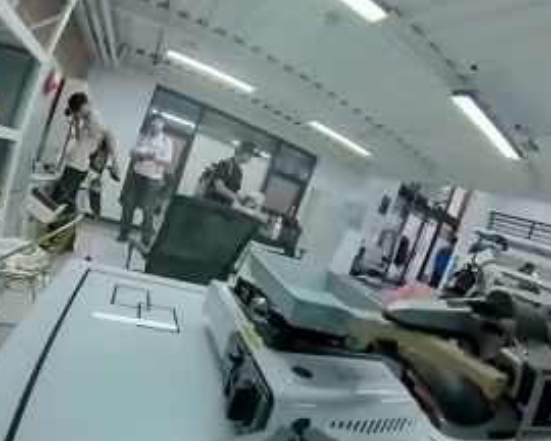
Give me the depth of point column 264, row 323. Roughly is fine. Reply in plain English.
It's roughly 37 centimetres from the lens.
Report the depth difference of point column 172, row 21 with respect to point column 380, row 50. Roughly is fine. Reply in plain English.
Around 54 centimetres deeper.
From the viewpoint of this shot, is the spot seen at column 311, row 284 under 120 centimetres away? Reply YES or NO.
YES
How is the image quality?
Soft and slightly blurry
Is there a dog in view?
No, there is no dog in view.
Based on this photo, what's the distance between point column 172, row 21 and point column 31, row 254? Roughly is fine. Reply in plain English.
I'd say 325 centimetres.
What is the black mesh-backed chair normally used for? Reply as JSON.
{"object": "chair", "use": "sitting"}
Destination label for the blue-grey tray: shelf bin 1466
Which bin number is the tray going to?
The tray is going to shelf bin 1466.
